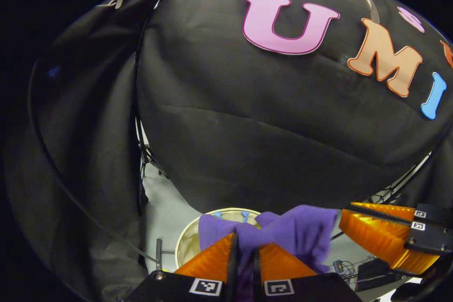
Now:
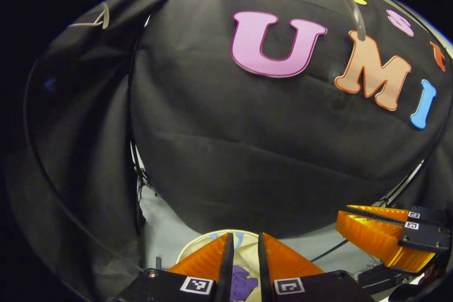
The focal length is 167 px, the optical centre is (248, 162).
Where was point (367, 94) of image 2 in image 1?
[380, 78]
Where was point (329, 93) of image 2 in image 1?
[341, 74]
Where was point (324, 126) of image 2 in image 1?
[335, 106]
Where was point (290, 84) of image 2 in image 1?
[302, 63]
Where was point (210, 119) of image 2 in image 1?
[219, 94]
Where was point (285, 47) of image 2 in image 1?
[298, 28]
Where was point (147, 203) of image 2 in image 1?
[150, 182]
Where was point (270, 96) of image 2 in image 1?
[281, 72]
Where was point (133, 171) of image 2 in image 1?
[137, 148]
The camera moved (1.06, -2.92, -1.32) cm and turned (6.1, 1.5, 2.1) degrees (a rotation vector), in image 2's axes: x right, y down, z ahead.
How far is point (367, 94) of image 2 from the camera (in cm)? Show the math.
Same point in image 1: (380, 78)
Lens distortion: too large to triangulate
Estimated depth ≈ 40.0 cm
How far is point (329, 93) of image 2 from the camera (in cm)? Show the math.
Same point in image 1: (341, 74)
Lens distortion: too large to triangulate
Estimated depth ≈ 42.9 cm
